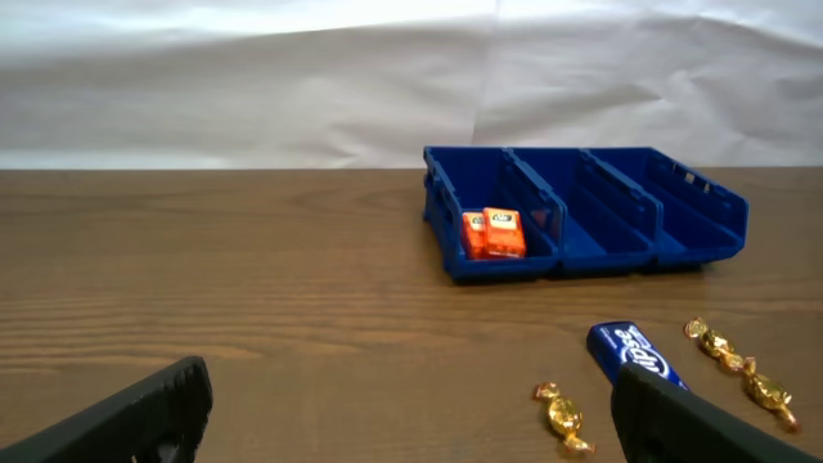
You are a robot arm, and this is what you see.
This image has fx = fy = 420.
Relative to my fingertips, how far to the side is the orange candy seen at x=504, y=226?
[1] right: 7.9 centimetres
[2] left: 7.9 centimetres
1
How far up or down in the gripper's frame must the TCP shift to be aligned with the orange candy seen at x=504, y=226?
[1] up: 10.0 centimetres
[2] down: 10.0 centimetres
2
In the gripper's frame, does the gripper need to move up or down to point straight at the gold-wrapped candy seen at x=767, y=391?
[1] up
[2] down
2
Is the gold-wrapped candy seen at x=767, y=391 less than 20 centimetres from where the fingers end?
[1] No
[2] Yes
1
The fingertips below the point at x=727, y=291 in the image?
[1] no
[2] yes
2
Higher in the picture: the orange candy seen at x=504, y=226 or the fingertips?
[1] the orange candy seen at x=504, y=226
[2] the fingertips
1
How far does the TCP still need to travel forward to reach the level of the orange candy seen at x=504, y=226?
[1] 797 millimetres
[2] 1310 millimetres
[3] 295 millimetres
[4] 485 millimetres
3
